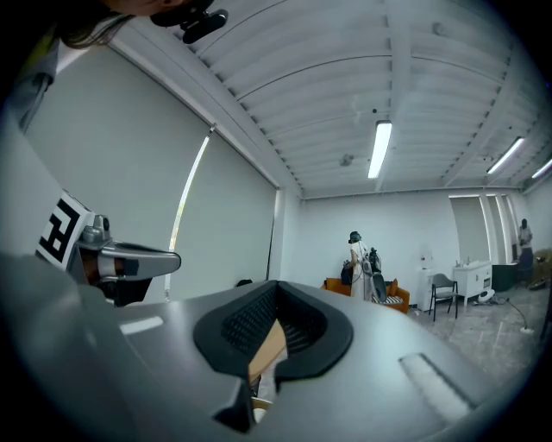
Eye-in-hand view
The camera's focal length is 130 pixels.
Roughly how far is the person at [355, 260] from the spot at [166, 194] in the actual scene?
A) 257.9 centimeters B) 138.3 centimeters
A
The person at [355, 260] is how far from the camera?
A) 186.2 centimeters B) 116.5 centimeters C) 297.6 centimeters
A
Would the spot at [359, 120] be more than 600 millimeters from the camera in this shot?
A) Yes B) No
A
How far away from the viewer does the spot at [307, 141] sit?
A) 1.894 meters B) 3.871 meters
A
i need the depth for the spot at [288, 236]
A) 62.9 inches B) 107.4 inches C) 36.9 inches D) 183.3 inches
B
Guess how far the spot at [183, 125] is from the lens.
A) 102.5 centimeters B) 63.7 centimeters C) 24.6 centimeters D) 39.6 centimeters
A
